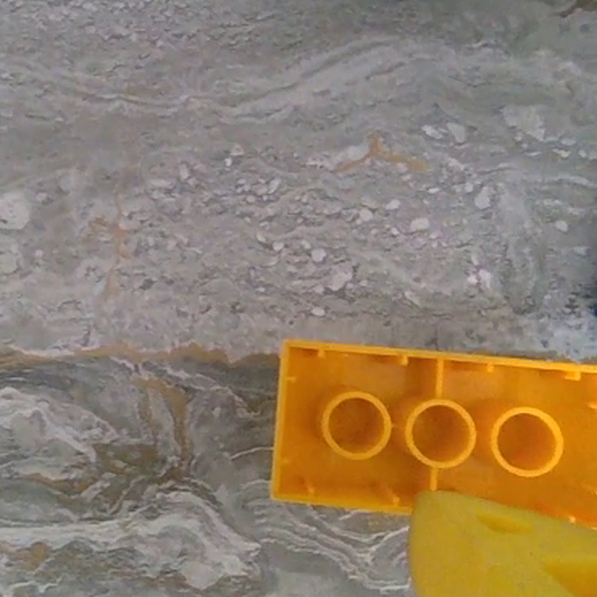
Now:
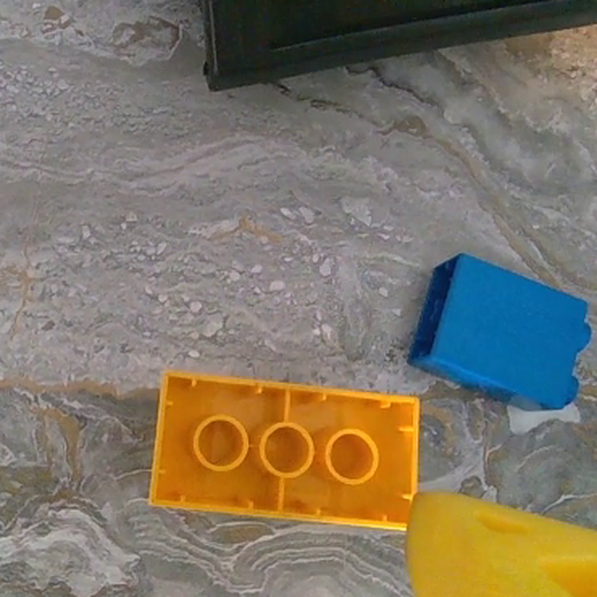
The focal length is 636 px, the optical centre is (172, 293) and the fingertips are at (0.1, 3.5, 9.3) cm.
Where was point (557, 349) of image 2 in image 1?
out of view
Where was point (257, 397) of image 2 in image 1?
[401, 369]
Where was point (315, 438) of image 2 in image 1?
[477, 418]
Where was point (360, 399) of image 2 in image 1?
[539, 370]
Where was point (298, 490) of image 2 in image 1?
[456, 481]
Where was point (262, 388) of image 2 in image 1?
[407, 358]
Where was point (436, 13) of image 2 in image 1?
out of view
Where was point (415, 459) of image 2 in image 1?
out of view
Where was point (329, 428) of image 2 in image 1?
[497, 406]
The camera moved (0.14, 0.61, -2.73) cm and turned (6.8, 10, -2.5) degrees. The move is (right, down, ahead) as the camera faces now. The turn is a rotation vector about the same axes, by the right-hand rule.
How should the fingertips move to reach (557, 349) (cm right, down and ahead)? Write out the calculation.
Match in image 1: out of view, so can't triangulate
Depth ≈ 17.0 cm
Right of the camera = (x - centre x) × depth / focal length = (557 - 172) × 17.0 / 636 = 10.3 cm
Down from the camera = (y - centre y) × depth / focal length = (349 - 293) × 17.0 / 636 = 1.5 cm
From the fingertips = (right, down, depth) - fingertips = (10.3, 1.5, 17.0) - (0.1, 3.5, 9.3) = (10.2, -2.0, 7.7) cm
If I closed now, would that point be between the fingertips? no
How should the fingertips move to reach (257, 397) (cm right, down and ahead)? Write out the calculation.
Match in image 1: (401, 369)
Lens distortion: small
Without the rotation = (401, 369) rotated by (-6.8, -10, 2.5) degrees = (280, 449)
Disparity in y = 449 - 397 = 52 px
Pixels from centre = 449 - 293 = 156 px
Depth = (focal length × move down - pixels from centre × move ahead) / disparity = (636 × 0.61 - 156 × (-2.73)) / 52 = (387.96 - (-425.88)) / 52 = 813.84 / 52 = 15.7 cm
Right of the camera = (x - centre x) × depth / focal length = (257 - 172) × 15.7 / 636 = 2.1 cm
Down from the camera = (y - centre y) × depth / focal length = (397 - 293) × 15.7 / 636 = 2.6 cm
From the fingertips = (right, down, depth) - fingertips = (2.1, 2.6, 15.7) - (0.1, 3.5, 9.3) = (2.0, -0.9, 6.4) cm
If I closed now, would that point be between the fingertips? no
